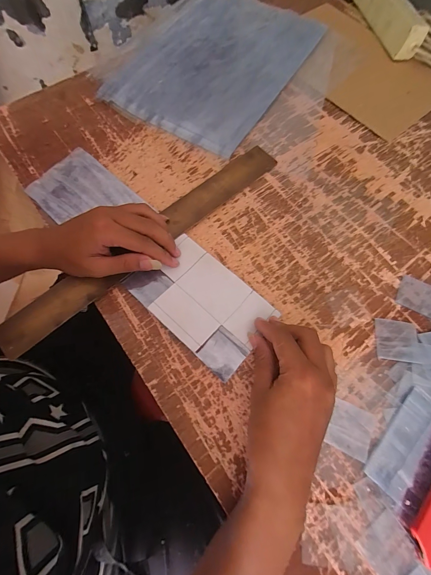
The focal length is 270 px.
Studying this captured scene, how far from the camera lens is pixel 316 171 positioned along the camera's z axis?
0.408 metres

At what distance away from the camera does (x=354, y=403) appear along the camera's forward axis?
0.989ft

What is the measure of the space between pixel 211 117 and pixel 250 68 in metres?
0.135

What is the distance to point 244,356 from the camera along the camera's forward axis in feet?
1.033

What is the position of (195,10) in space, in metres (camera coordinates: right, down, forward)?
(-0.039, -0.552, 0.514)

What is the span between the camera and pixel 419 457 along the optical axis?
0.278 meters

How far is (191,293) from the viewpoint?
1.105ft

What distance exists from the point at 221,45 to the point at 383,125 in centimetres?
32.9

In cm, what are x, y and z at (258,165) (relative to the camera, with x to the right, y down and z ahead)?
(6.7, -18.9, 40.7)

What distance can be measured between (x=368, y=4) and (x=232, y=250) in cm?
66.3

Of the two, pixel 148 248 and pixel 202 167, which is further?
pixel 202 167

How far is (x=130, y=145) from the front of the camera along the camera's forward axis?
0.425m

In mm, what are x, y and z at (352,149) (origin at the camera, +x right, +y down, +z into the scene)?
(223, -225, 424)

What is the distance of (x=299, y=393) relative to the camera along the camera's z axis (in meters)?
0.228

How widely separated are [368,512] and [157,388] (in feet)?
0.789

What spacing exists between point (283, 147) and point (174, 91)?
21.3cm

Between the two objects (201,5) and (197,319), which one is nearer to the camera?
(197,319)

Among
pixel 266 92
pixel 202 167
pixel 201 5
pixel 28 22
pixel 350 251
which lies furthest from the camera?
pixel 28 22

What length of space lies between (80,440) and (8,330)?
0.153 m

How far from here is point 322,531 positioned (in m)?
0.267

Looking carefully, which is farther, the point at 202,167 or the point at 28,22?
the point at 28,22

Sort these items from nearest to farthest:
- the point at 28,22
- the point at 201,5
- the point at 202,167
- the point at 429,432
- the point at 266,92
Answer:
the point at 429,432 < the point at 202,167 < the point at 266,92 < the point at 201,5 < the point at 28,22

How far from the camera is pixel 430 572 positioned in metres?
0.254
